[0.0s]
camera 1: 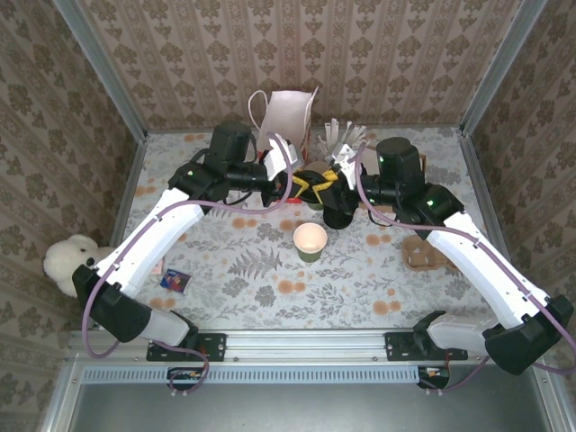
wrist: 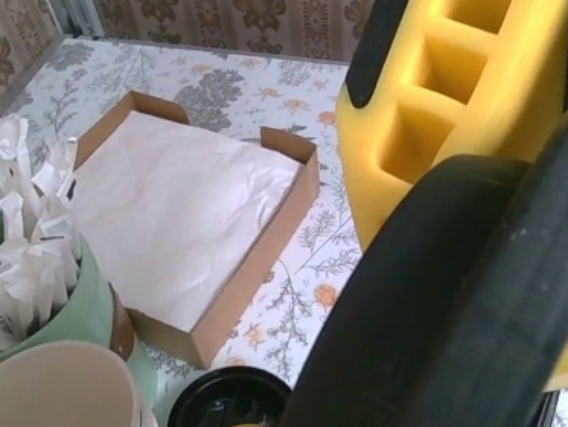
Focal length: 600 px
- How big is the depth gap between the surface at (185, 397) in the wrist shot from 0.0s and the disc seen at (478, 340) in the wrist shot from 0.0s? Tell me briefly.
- Roughly 0.360 meters farther from the camera.
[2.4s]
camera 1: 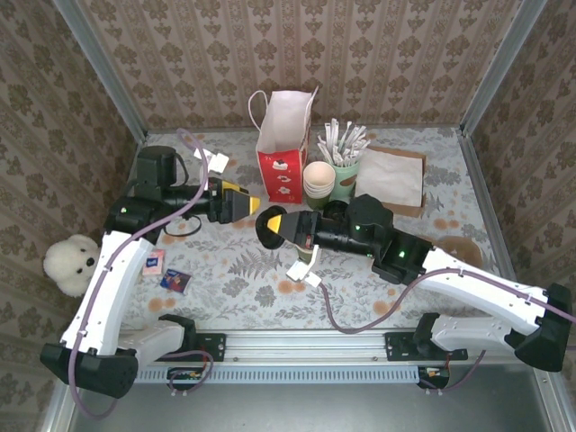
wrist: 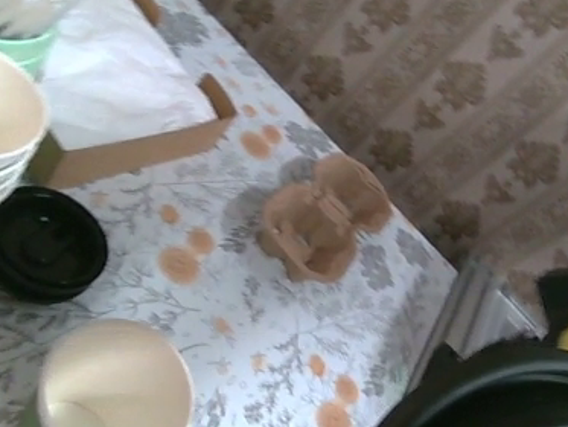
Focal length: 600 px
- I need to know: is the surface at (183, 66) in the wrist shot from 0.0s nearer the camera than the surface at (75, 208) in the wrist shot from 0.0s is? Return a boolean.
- False
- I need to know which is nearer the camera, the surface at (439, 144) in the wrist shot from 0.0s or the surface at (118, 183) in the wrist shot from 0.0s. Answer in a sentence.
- The nearer one is the surface at (439, 144) in the wrist shot from 0.0s.
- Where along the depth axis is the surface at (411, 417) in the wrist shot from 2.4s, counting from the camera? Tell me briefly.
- Looks like 0.122 meters.
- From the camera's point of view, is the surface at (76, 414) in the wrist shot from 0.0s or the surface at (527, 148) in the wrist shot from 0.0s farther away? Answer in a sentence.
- It would be the surface at (76, 414) in the wrist shot from 0.0s.
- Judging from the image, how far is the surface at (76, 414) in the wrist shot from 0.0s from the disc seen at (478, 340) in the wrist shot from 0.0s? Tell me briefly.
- Around 0.338 meters.
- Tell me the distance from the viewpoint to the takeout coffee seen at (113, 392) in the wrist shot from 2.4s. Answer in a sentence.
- The camera is 0.401 meters from the takeout coffee seen at (113, 392) in the wrist shot from 2.4s.
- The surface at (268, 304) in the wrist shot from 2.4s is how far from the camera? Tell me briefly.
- Approximately 0.580 meters.
